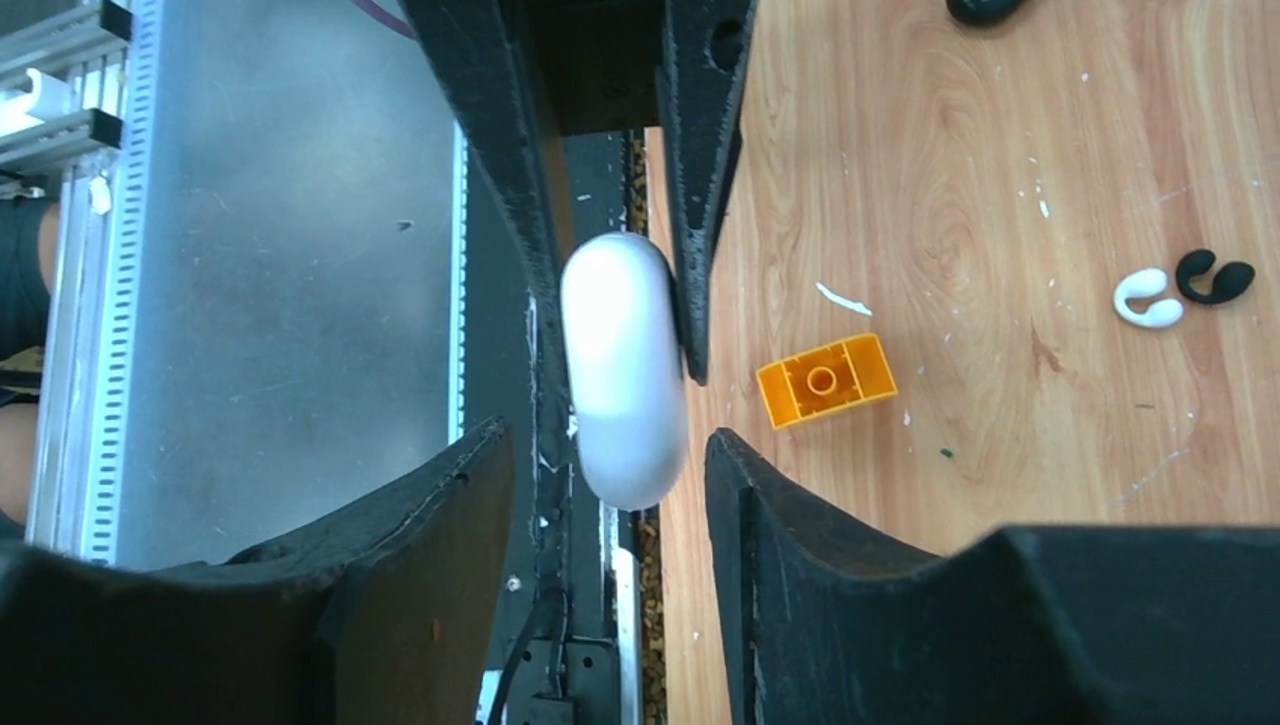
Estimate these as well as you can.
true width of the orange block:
31 mm.
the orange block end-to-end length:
62 mm.
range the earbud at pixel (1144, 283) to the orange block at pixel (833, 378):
146 mm.
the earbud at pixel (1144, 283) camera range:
294 mm.
